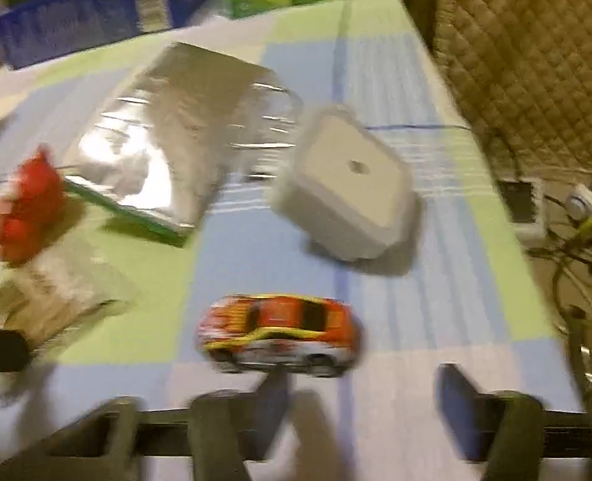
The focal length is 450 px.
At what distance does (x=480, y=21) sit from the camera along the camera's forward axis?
58.8cm

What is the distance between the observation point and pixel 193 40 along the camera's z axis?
48.7cm

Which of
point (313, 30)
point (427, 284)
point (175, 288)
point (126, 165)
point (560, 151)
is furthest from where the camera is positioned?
point (560, 151)

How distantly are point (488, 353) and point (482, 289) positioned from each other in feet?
0.119

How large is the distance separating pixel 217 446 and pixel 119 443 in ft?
0.059

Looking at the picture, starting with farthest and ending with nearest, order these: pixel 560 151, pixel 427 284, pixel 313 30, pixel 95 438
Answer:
pixel 560 151 > pixel 313 30 > pixel 427 284 > pixel 95 438

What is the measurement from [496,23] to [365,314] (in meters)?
0.586

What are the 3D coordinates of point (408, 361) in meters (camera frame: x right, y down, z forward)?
(0.046, 0.050, 0.183)

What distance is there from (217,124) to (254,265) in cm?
11.3

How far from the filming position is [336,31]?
455 millimetres

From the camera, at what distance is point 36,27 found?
0.508 meters

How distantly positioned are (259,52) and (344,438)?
0.381 metres

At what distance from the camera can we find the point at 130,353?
0.673 feet

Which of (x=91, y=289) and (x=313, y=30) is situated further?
(x=313, y=30)

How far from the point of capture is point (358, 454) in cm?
15.7

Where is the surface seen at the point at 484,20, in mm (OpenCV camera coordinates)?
(266, -332, 586)

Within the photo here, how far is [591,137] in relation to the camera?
2.289ft

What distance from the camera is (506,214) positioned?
0.782 ft

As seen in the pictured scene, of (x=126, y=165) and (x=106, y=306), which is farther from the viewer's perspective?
(x=126, y=165)

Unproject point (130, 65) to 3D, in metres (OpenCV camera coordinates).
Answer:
(-0.189, -0.193, 0.464)

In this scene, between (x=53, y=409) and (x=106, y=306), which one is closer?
(x=53, y=409)

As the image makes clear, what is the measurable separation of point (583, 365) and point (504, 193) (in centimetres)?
33.8

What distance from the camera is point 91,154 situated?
0.839ft
